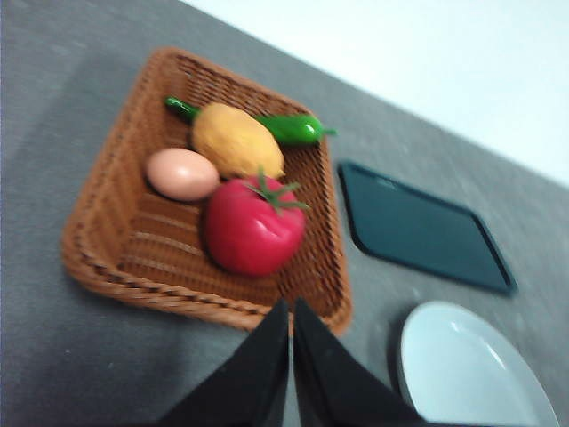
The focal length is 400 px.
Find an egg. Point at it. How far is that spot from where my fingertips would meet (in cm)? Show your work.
Where the fingertips would meet: at (294, 311), depth ≈ 12.3 cm
Egg: at (180, 173), depth ≈ 32.6 cm
Forward = object depth − fingertip depth = 32.6 − 12.3 = 20.3 cm
Right of the fingertips ≈ -9.0 cm
Down from the fingertips ≈ -6.2 cm
Distance = √(forward² + right² + down²) = √(20.3² + (-9.0)² + (-6.2)²) = 23.1 cm
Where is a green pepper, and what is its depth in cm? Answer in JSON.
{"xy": [300, 129], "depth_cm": 41.6}
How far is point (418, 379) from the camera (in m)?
0.365
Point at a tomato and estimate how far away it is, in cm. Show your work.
Position in the image: (253, 215)
Edge pixels: (243, 274), (264, 176)
Span in the image = √((264 − 243)² + (274 − 176)²) = 100 px
Real span ≈ 7.8 cm
Depth = focal length × real span / span in the image = 400 × 7.8 / 100 = 31.2 cm
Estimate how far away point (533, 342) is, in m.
0.503
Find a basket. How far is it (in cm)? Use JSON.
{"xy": [131, 242], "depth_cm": 30.3}
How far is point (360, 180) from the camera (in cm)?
55.1
